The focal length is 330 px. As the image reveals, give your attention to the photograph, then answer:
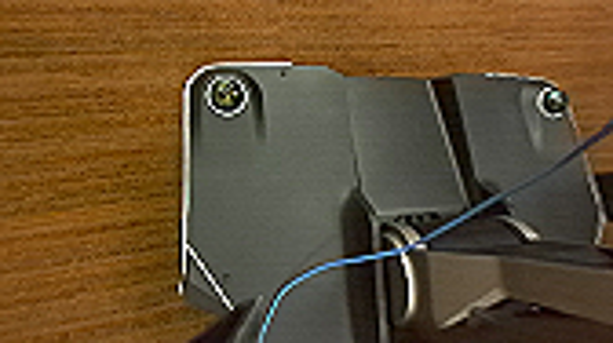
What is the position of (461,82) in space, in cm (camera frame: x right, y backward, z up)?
(26.2, -55.7, 15.1)

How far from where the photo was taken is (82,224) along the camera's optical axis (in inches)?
24.48

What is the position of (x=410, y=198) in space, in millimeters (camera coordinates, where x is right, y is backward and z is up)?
(158, -503, -41)

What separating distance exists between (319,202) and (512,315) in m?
0.242

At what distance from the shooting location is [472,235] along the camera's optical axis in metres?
0.373

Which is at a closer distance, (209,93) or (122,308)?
(209,93)

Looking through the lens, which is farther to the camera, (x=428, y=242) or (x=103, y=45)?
(x=103, y=45)

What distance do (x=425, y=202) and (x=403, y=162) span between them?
0.070 m

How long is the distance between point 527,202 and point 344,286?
35.1 cm

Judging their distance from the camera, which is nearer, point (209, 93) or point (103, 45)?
point (209, 93)

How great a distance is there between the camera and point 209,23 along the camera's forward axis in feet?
2.426

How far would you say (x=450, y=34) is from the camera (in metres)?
0.864

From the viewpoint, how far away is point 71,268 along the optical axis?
0.607 m

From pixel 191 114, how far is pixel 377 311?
0.343 meters

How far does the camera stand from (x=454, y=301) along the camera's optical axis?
1.045 ft

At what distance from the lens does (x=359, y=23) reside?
811 millimetres

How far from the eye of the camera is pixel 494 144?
0.542 m
